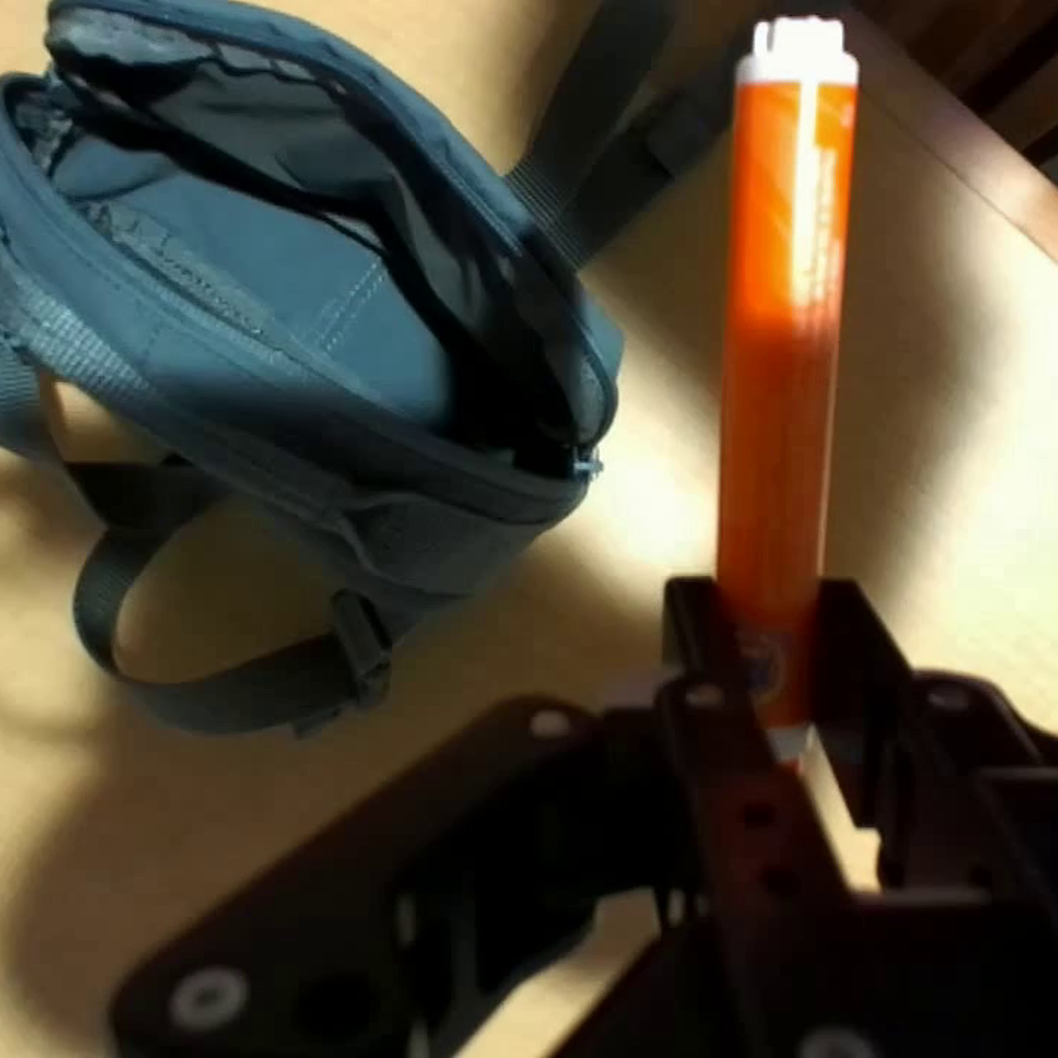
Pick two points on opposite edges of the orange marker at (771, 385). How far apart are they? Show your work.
True size ~ 1.6 cm
Edge pixels: (723, 382), (833, 390)
Size in pixels = sqrt((833 - 723)**2 + (390 - 382)**2) = 110 px
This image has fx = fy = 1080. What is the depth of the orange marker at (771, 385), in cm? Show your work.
Distance = focal length * true size / size in pixels = 1080 * 1.6 / 110 = 15.7 cm
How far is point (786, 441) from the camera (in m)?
0.154
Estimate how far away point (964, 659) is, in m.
0.405
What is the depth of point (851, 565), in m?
0.401
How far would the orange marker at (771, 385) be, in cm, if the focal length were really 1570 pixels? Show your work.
Distance = focal length * true size / size in pixels = 1570 * 1.6 / 110 = 22.8 cm
